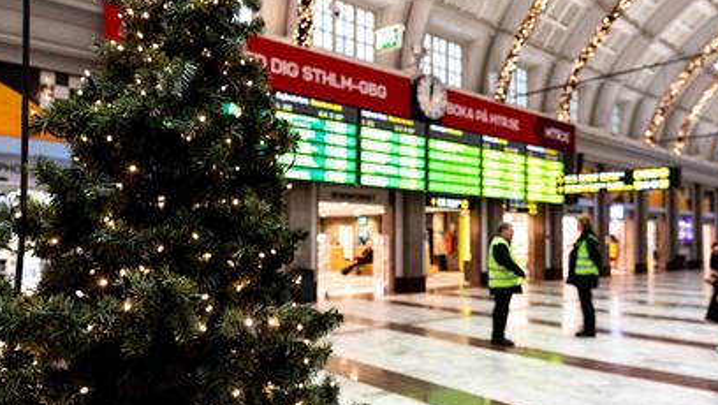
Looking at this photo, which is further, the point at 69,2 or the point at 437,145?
the point at 437,145

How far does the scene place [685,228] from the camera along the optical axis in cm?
2441

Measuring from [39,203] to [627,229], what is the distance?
2146 centimetres

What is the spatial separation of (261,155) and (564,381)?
170 inches

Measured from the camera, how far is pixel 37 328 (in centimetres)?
221

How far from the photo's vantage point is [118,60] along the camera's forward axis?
279cm

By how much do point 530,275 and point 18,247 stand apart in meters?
16.2

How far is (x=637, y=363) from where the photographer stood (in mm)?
6447

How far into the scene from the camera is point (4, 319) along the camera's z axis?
219cm

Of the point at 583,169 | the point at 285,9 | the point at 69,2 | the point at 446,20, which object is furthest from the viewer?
the point at 583,169

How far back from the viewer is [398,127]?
12033 mm

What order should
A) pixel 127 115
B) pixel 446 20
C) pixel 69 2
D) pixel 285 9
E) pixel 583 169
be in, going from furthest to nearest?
pixel 583 169 > pixel 446 20 > pixel 285 9 > pixel 69 2 > pixel 127 115

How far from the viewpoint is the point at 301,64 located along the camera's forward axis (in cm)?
1044

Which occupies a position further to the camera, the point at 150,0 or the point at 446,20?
the point at 446,20

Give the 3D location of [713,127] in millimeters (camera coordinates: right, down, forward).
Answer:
(16759, -3523, 27408)

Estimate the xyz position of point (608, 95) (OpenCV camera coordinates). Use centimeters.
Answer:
(841, -359, 1981)

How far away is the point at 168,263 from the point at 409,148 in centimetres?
995

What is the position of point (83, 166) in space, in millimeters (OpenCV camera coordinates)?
(-1114, -151, 2588)

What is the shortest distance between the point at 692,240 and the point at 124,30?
26.8 meters

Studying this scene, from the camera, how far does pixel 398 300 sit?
41.5 feet

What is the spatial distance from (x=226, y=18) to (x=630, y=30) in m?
19.0

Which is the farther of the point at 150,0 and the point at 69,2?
the point at 69,2

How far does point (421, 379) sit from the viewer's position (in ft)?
19.4
